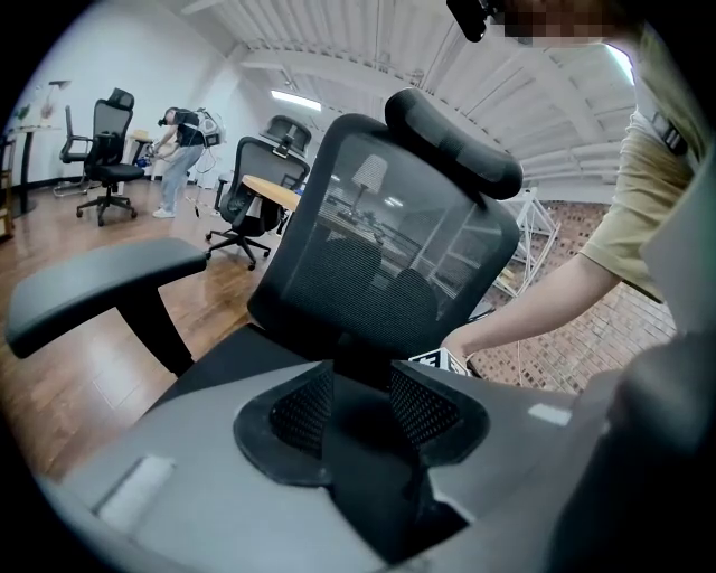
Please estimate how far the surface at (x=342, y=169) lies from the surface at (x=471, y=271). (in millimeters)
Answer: Roughly 351 millimeters
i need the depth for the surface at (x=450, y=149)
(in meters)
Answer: Roughly 0.30 meters
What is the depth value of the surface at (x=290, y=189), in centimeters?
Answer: Roughly 111 centimeters
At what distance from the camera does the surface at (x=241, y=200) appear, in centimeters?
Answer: Roughly 102 centimeters
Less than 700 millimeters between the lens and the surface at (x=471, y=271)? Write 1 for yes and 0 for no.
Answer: 1
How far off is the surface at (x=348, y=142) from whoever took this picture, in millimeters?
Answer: Roughly 298 millimeters
